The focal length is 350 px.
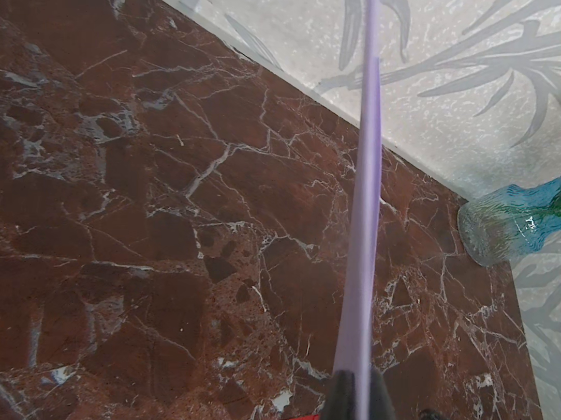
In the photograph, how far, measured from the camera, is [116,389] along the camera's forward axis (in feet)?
0.950

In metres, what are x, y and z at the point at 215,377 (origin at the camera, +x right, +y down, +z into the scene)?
(-0.051, 0.133, 0.324)

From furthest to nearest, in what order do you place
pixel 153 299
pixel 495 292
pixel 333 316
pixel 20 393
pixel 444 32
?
1. pixel 495 292
2. pixel 444 32
3. pixel 333 316
4. pixel 153 299
5. pixel 20 393

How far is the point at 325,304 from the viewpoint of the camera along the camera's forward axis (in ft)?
1.333

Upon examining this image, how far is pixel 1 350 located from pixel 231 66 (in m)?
0.331

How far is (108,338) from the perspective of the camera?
0.298 m

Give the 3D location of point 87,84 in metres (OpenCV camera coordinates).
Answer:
(-0.166, -0.106, 0.353)

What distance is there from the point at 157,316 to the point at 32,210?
0.378 ft

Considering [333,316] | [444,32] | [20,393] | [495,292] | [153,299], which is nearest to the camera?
[20,393]

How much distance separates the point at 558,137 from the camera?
1.828 feet

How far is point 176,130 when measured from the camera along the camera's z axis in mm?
384

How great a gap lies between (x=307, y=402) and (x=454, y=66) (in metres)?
0.466

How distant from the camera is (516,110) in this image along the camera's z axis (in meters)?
0.526

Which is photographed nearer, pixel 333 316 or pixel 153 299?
pixel 153 299

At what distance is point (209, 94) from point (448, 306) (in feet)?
1.498

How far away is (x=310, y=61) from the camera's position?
509 millimetres

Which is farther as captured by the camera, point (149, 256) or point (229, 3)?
point (229, 3)

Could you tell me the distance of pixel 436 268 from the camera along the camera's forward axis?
0.547 metres

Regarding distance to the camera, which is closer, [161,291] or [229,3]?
[161,291]

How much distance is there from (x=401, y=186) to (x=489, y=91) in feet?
0.673

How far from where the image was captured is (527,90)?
48.9 cm

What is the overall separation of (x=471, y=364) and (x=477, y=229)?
24.2 cm

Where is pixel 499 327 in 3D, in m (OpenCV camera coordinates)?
(0.409, 0.209, 0.591)
